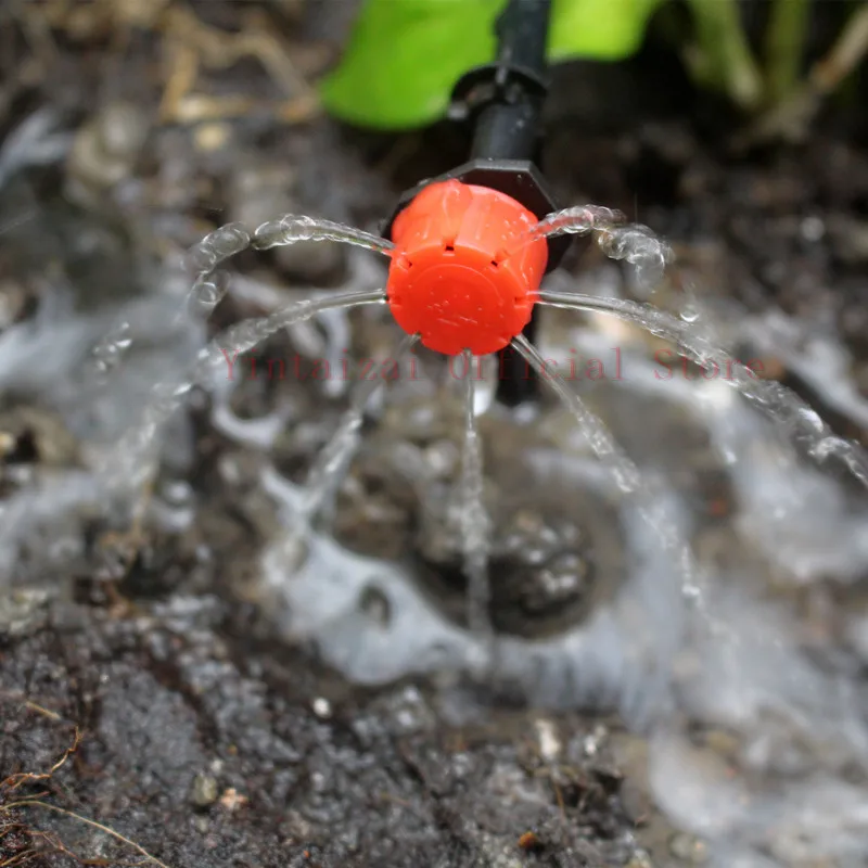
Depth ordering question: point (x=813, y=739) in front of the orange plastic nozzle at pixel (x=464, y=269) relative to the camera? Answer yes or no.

No.

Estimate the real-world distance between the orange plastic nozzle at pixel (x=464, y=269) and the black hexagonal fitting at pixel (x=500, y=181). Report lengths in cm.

That's roughly 1.4 centimetres.

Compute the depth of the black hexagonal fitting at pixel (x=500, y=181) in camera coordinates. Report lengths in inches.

About 5.2 inches from the camera.

